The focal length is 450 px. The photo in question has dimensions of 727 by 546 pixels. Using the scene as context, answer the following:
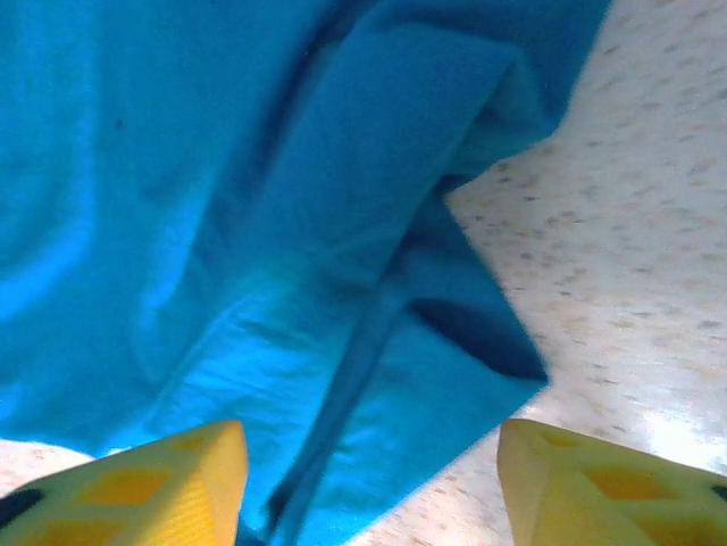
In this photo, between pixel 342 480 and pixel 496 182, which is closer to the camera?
pixel 496 182

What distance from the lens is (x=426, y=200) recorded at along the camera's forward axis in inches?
5.13

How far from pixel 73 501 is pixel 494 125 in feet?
0.373

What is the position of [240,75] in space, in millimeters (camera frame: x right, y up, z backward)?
(-38, 62, -135)

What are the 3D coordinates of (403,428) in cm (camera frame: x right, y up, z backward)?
(1.2, -4.8, -14.2)

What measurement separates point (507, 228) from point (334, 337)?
60mm

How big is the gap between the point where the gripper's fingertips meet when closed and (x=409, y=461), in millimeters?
58

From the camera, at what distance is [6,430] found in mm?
204

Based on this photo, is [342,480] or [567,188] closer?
[567,188]

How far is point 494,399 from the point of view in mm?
133

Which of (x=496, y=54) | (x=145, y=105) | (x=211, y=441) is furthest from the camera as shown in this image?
(x=145, y=105)

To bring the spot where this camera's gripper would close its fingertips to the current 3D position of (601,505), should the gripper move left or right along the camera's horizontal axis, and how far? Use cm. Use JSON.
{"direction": "right", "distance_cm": 3.0}

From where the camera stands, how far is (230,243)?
14.0cm

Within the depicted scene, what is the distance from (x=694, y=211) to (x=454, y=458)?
9.7 cm

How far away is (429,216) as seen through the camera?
131mm

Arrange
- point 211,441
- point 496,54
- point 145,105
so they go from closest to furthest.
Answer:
point 211,441
point 496,54
point 145,105

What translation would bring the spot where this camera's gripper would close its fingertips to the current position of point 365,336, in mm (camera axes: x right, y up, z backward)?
(-1, 16, -47)

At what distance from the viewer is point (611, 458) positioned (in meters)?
0.072

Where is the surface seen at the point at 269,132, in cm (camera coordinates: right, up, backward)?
(-2.9, 4.4, -13.5)

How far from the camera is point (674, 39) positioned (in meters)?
0.107

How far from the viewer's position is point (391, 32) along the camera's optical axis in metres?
0.109

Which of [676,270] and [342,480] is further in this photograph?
[342,480]

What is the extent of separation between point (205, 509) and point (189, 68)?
13.1cm

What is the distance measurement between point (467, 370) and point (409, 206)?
0.053 meters

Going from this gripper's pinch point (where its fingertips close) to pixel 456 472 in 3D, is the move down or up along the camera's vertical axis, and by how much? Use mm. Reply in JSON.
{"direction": "down", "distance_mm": 32}

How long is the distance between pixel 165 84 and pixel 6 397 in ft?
0.532

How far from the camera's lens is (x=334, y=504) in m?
0.154
